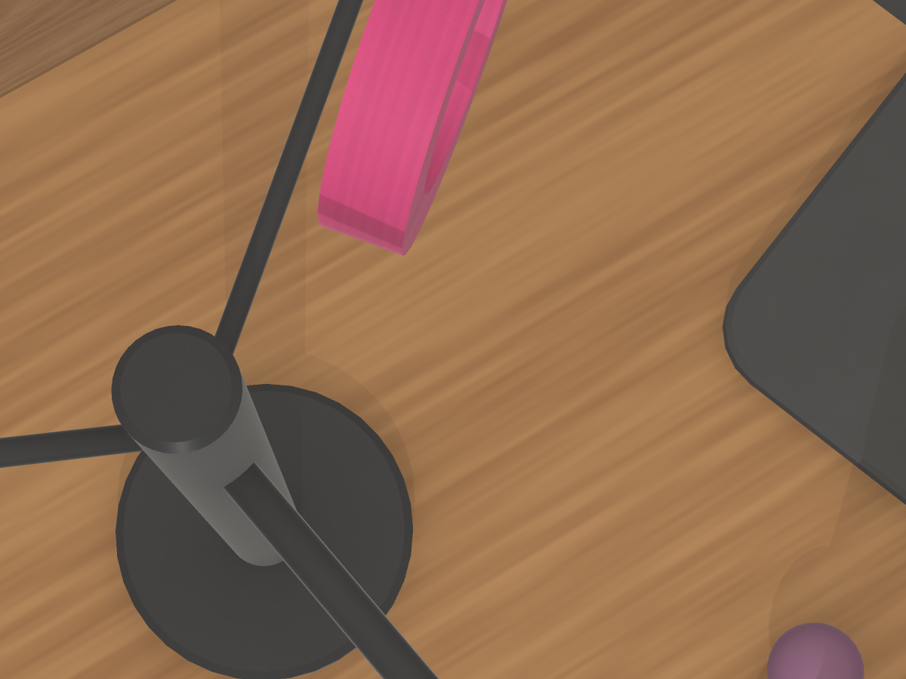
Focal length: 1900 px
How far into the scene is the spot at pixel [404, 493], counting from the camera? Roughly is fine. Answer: roughly 67 cm
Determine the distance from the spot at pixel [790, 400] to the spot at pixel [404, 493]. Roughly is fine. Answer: roughly 14 cm
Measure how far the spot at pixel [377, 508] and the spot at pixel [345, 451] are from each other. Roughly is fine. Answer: roughly 2 cm
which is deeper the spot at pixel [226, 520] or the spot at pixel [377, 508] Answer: the spot at pixel [377, 508]
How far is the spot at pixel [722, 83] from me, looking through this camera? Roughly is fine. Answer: roughly 72 cm
